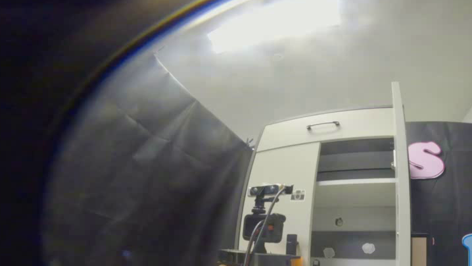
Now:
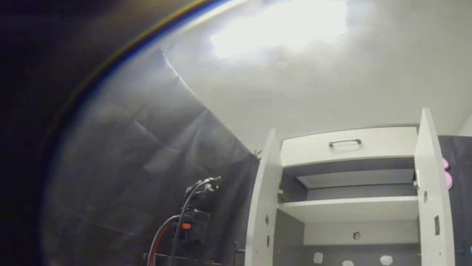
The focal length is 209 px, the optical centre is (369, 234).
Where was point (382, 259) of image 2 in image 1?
[364, 246]
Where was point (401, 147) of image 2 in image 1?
[380, 127]
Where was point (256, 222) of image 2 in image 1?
moved
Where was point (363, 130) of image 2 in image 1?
[343, 113]
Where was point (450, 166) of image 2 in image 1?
[442, 151]
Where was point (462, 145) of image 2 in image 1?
[456, 130]
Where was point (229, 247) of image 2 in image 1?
[217, 234]
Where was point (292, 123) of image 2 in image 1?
[289, 112]
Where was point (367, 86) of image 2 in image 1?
[365, 75]
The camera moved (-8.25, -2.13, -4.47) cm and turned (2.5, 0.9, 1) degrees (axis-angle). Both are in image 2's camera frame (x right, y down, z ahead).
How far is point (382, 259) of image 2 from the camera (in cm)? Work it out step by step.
Same point in image 1: (364, 246)
Lens distortion: small
Corrected for the turn = (364, 246) rotated by (-2.5, -0.9, -1) degrees = (361, 255)
Shift in x = 361 − 382 = -21 px
Pixels from centre = 361 − 369 = -8 px
Depth = (focal length × move right − pixels from centre × move ahead) ÷ shift = (209 × (-8.25) − (-8) × (-4.47)) ÷ (-21) = (-1724.25 − 35.76) ÷ (-21) = -1760.01 ÷ (-21) = 83.8 cm
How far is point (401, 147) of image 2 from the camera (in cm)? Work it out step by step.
Same point in image 1: (380, 127)
Lens distortion: too large to triangulate
Depth ≈ 61.0 cm
